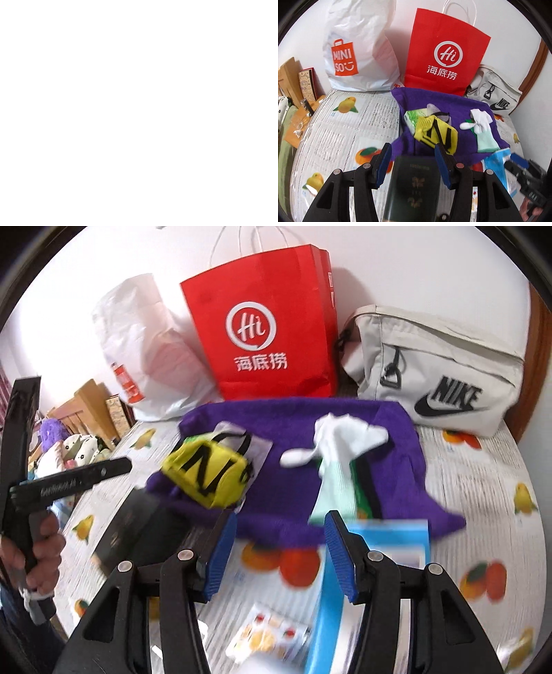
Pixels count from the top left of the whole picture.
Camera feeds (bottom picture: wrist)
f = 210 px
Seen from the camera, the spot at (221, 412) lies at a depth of 14 in.
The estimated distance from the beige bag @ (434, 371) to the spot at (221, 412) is 14 in.
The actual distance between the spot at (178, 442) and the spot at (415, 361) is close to 15 in.
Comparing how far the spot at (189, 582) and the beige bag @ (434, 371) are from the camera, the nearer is the spot at (189, 582).
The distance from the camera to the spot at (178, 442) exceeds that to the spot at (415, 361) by 3 in.
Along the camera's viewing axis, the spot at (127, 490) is 12 in out.
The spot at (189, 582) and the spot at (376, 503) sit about 8 in from each other.
